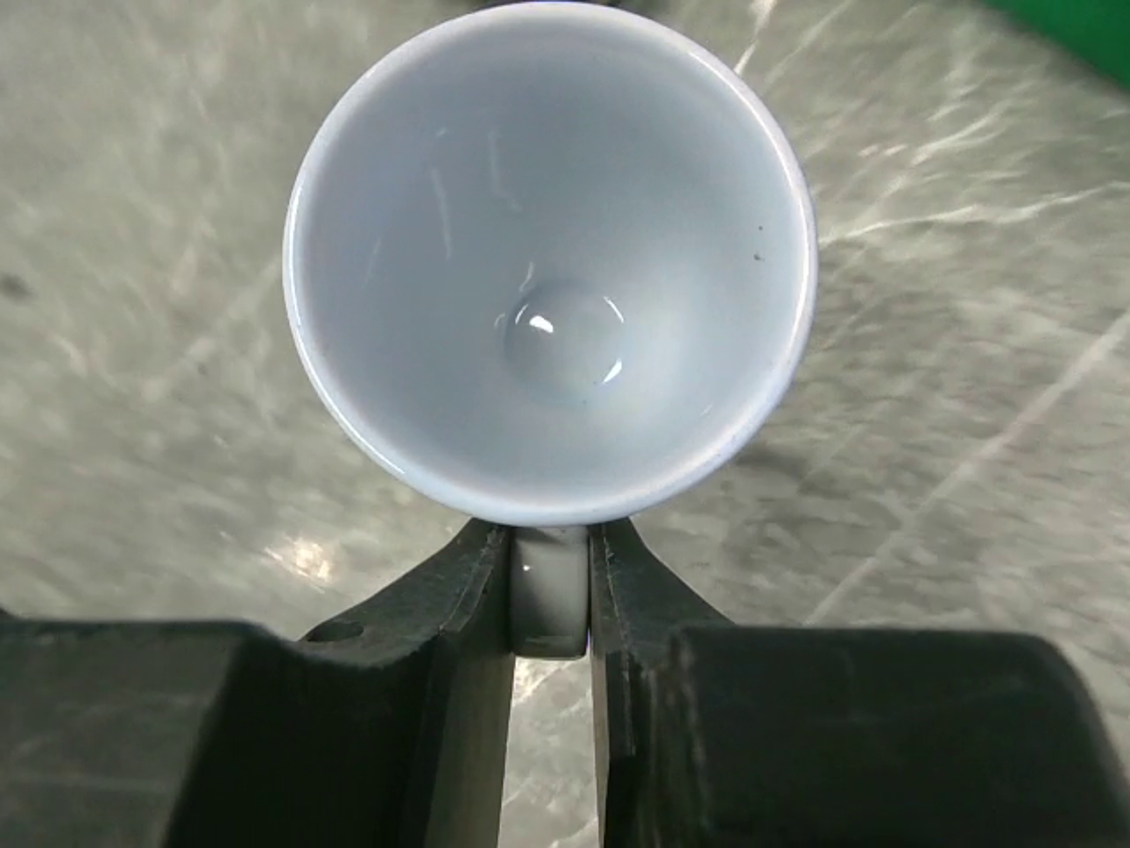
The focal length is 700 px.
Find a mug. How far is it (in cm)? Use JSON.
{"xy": [551, 242], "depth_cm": 15.4}
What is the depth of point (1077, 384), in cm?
27.5
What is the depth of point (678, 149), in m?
0.125
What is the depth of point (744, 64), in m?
0.322
